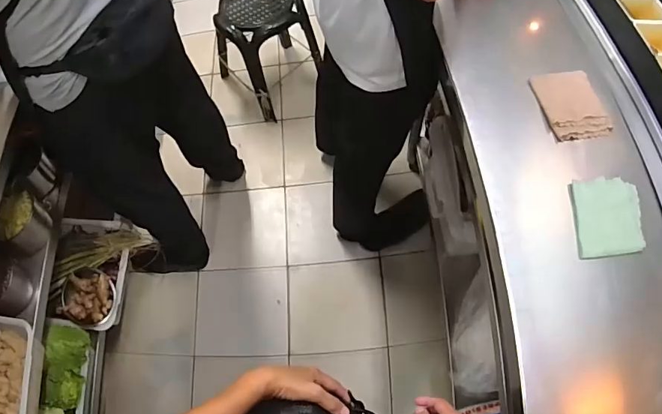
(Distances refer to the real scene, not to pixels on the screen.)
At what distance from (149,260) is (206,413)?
1.041 m

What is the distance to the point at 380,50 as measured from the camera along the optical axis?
0.839 meters

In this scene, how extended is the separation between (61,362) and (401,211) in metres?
1.150

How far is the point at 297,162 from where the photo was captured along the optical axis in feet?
5.761

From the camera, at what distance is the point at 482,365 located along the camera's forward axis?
1.169 meters

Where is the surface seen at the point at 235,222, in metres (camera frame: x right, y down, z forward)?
(-0.345, 0.061, 1.661)

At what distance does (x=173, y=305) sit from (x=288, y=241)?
0.459m

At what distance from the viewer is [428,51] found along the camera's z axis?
0.883m

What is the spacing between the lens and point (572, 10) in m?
0.832

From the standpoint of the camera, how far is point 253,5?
5.025 feet

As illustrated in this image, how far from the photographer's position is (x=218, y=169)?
1.677 meters

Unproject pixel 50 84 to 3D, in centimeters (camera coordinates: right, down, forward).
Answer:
(-53.4, -22.1, 73.9)

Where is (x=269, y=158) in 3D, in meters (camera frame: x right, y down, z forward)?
(-0.241, -0.191, 1.789)

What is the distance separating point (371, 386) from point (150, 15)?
46.93 inches

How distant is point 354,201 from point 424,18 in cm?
67.8

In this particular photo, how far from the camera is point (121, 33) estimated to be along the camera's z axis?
2.348 ft

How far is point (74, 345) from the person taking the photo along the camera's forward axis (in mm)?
1107
